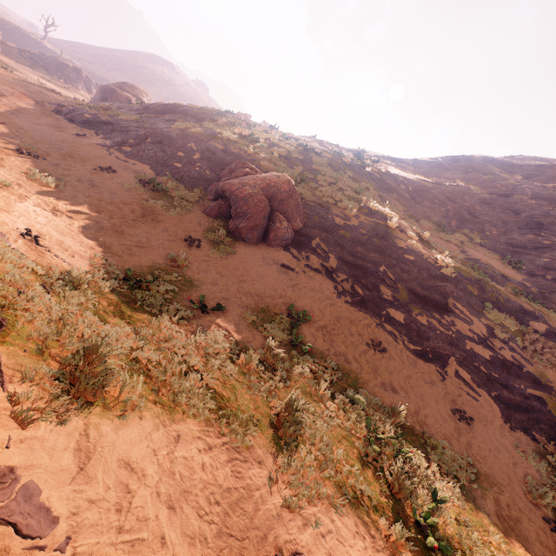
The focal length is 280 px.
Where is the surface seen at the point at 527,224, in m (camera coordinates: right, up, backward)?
(18.52, 3.96, -20.61)

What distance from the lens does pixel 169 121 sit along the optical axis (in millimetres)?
19500

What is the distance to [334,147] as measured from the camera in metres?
29.7

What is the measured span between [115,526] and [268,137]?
22813 mm

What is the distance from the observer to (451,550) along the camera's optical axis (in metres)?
3.74

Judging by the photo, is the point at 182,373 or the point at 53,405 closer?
the point at 53,405

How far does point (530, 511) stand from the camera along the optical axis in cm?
564

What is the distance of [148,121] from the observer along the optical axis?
18766 millimetres

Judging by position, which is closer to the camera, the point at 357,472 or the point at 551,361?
the point at 357,472

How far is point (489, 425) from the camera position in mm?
7645

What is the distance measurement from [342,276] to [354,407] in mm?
5930

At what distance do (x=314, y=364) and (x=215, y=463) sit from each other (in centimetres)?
366

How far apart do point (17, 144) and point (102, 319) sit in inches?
423

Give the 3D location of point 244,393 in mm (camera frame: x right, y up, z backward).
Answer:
(-565, -1946, -4699)

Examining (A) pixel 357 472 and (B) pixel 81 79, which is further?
(B) pixel 81 79

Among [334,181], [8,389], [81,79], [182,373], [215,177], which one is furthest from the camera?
[81,79]

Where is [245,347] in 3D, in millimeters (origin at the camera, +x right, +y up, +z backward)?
(-690, -1481, -5887)

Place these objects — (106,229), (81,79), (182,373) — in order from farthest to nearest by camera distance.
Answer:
(81,79) > (106,229) > (182,373)

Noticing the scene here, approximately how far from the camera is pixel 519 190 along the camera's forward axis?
25.1 m

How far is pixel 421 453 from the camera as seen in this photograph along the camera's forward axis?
214 inches

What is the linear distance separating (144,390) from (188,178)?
12.1 m

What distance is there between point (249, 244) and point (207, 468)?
851 cm

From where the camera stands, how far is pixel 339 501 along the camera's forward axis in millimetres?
3684
